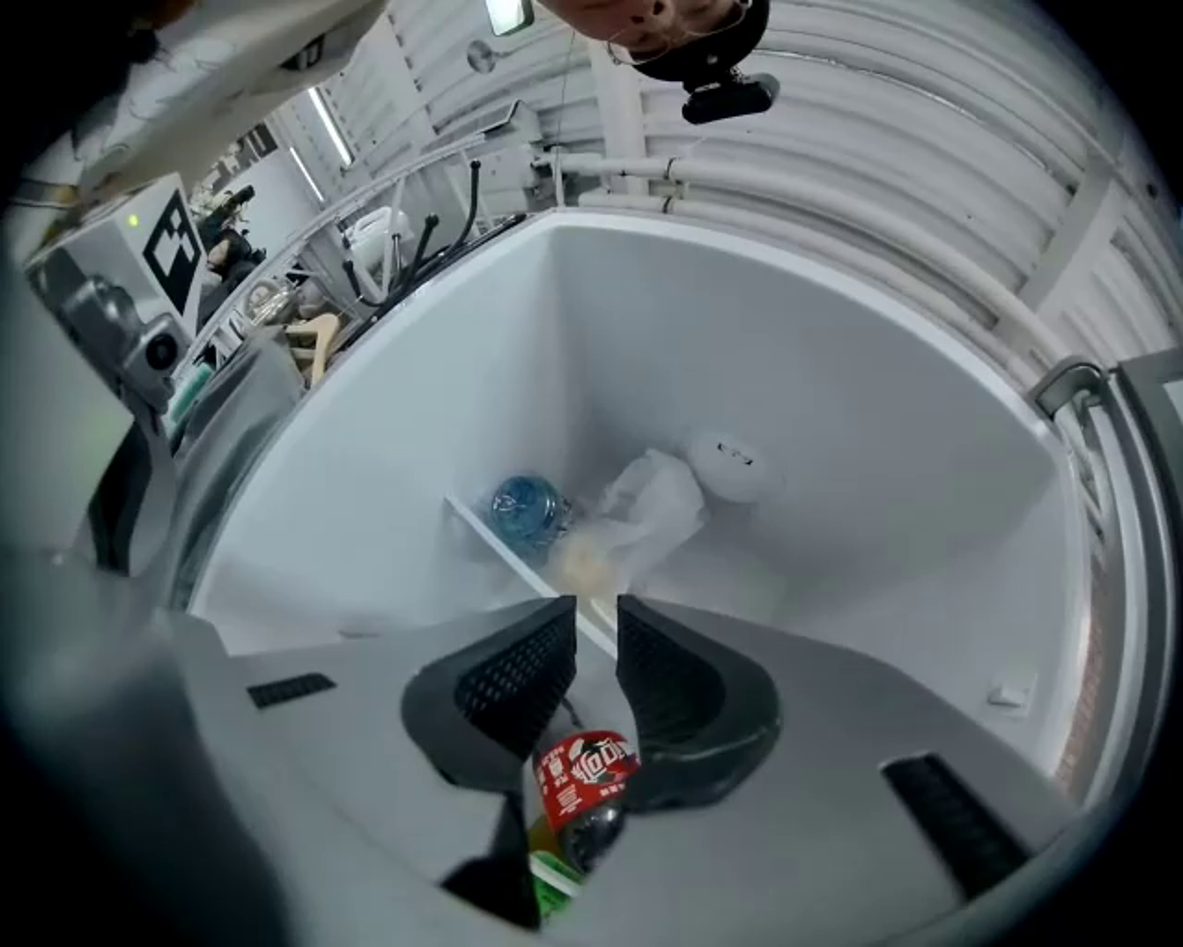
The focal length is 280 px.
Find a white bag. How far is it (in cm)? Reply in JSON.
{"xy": [651, 507], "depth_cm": 30.3}
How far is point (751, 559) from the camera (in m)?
0.419
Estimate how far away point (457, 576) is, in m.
0.342
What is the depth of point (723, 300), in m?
0.157
